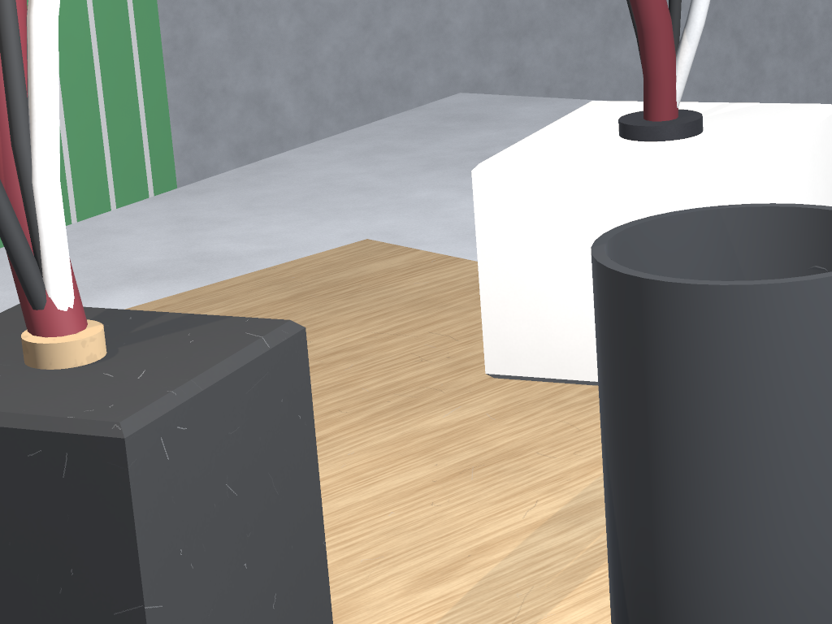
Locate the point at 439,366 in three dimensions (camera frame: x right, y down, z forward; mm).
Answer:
(8, 18, 712)

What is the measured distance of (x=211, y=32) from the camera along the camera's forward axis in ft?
13.152

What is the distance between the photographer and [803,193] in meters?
0.693

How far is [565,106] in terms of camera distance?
1.133 m

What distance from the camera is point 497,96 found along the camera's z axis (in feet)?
3.849

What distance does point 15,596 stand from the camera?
1.263ft

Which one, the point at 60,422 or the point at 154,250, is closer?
the point at 60,422

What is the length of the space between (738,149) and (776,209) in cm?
16.8

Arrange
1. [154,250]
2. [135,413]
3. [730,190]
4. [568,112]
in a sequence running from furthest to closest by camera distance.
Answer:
[568,112] → [154,250] → [730,190] → [135,413]

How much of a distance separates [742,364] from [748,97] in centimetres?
429.0

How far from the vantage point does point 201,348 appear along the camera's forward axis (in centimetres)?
40.4

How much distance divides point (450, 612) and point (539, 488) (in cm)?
8.3

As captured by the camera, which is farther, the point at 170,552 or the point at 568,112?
the point at 568,112

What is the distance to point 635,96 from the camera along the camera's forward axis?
177.72 inches

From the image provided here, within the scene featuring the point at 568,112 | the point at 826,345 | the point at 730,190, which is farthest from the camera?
the point at 568,112

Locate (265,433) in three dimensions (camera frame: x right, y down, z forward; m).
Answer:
(-0.028, 0.023, 0.408)

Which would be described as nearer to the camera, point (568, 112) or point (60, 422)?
point (60, 422)

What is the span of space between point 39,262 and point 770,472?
0.519ft

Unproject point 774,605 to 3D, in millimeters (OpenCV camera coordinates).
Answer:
(76, 62, 462)

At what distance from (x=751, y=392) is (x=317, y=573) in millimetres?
97

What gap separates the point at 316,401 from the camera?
0.686m

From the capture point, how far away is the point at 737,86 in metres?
4.641

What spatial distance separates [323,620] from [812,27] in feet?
14.489
